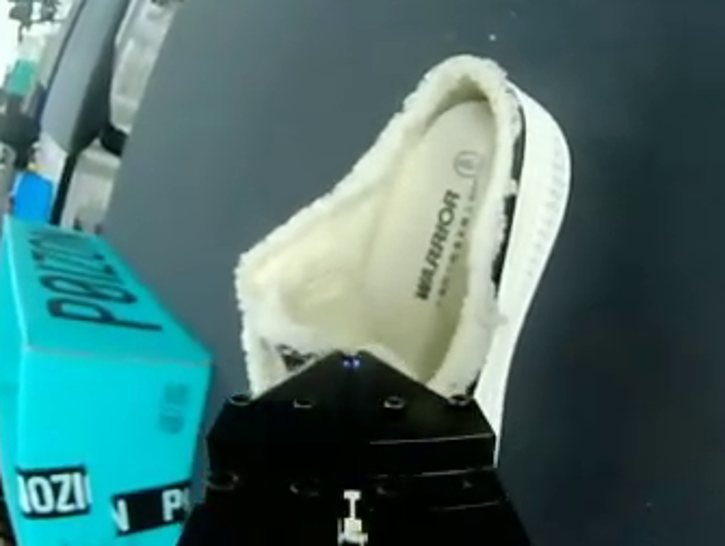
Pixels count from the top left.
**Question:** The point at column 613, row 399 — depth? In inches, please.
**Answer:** about 6.6 in

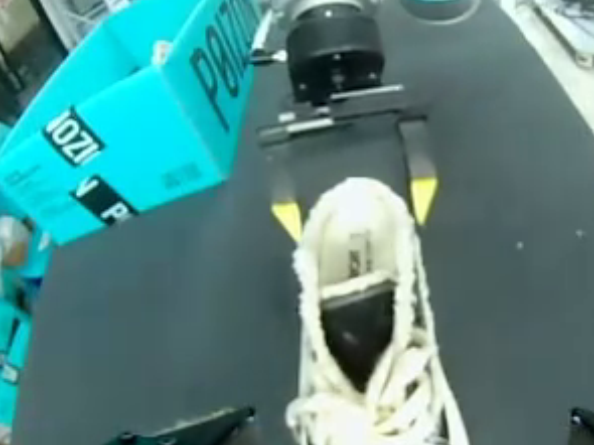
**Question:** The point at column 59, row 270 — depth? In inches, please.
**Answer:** about 19.7 in

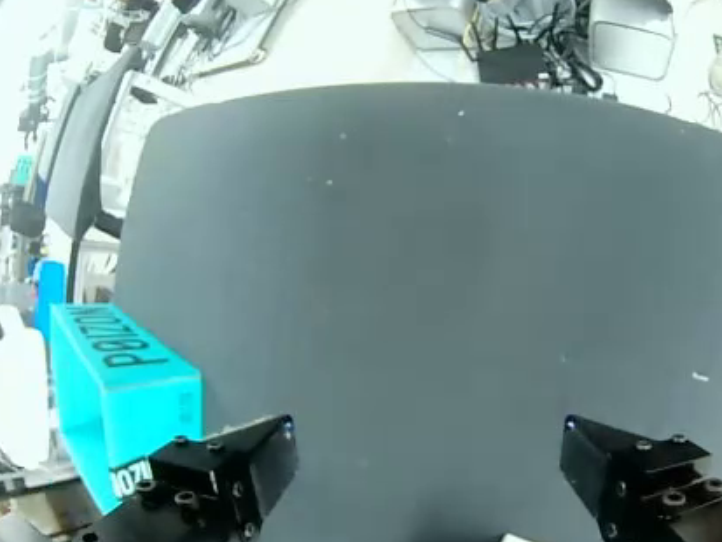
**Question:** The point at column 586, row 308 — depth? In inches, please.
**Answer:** about 9.3 in

